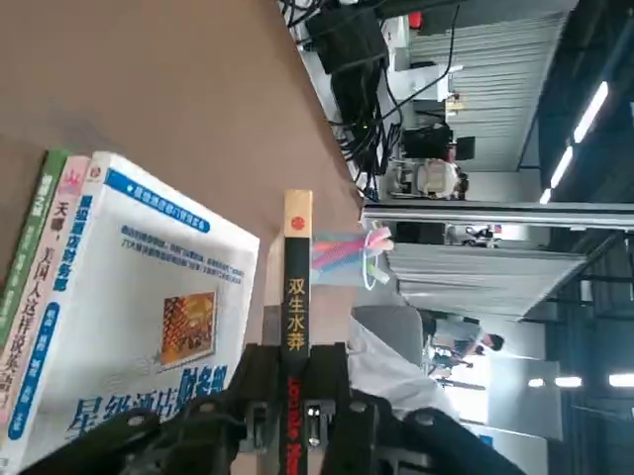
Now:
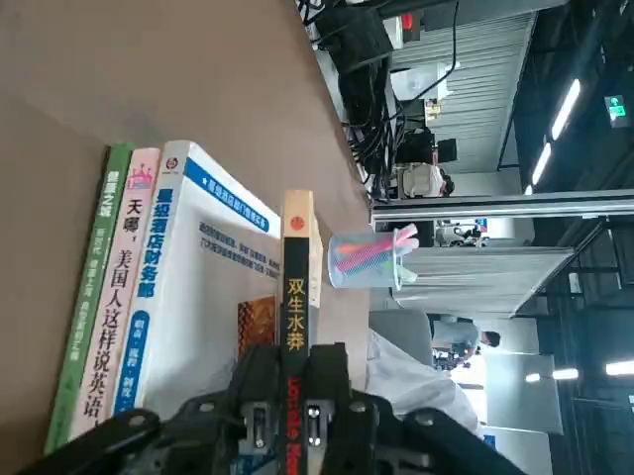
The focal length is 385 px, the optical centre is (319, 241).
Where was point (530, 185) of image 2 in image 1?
[549, 188]
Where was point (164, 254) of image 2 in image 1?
[79, 254]
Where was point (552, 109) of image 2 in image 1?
[577, 111]
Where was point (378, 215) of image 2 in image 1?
[369, 213]
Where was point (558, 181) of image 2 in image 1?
[578, 186]
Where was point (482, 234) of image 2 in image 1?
[495, 235]
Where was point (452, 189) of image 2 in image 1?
[466, 188]
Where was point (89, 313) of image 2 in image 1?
[13, 301]
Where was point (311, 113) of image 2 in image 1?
[291, 113]
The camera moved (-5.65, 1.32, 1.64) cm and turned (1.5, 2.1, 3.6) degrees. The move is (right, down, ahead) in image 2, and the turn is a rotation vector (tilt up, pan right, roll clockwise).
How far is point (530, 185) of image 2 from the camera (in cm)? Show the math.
Match in image 1: (549, 188)
Lens distortion: small
With the camera's turn undone = (549, 188) rotated by (-1.5, -2.1, -3.6) degrees = (526, 186)
Parallax in x = 526 − 530 = -4 px, too small to triangulate
Depth ≈ 553.4 cm
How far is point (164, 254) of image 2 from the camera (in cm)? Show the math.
Match in image 1: (79, 254)
Lens distortion: small
With the camera's turn undone = (79, 254) rotated by (-1.5, -2.1, -3.6) degrees = (60, 280)
Parallax in x = 60 − 164 = -104 px
Pixels from centre = 60 − 319 = -259 px
Depth = (focal length × move right − pixels from centre × move ahead) ÷ parallax = (385 × (-5.65) − (-259) × 1.64) ÷ (-104) = (-2175.25 − (-424.76)) ÷ (-104) = -1750.49 ÷ (-104) = 16.8 cm
